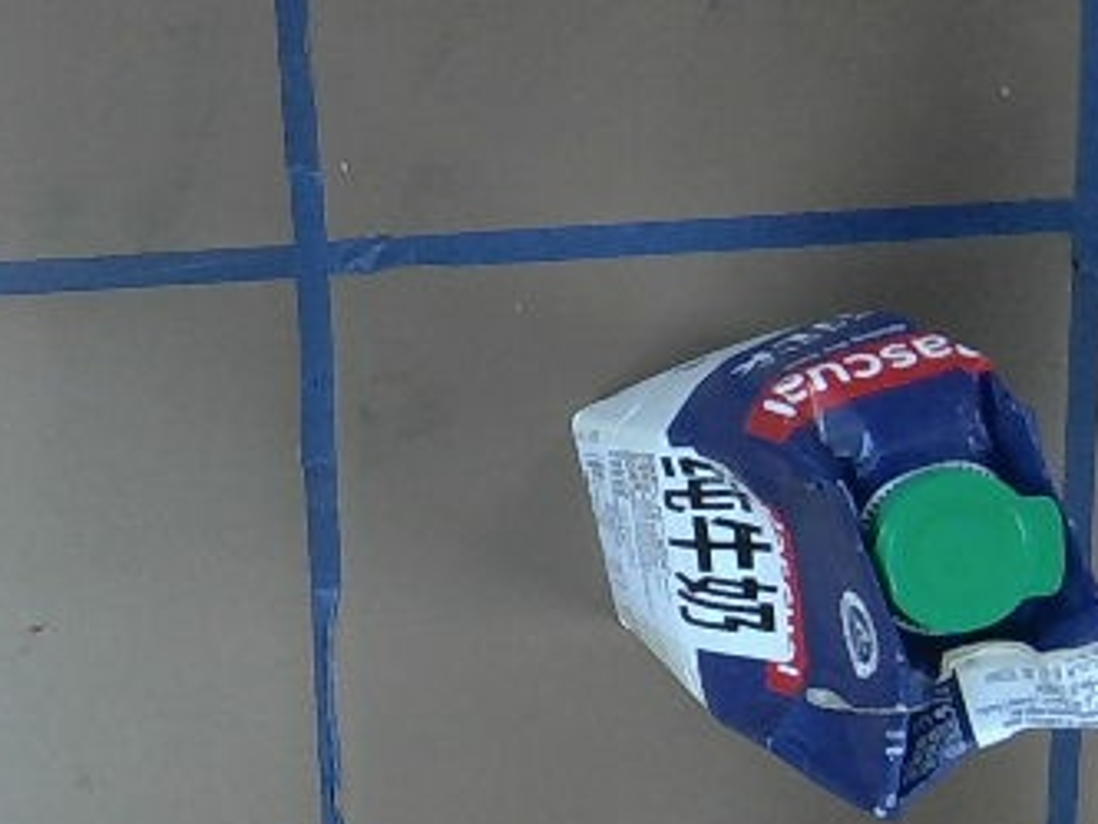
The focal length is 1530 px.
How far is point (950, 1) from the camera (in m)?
0.45
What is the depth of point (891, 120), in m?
0.46
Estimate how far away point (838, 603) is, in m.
0.31
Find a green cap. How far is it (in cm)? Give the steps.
Pixel: (964, 544)
Opposite edges: (885, 573), (1059, 510)
Span in pixels = sqrt((1059 - 885)^2 + (573 - 510)^2) = 185 px
Physical span ≈ 3.5 cm
Depth = focal length * physical span / span in pixels = 1530 * 3.5 / 185 = 28.9 cm
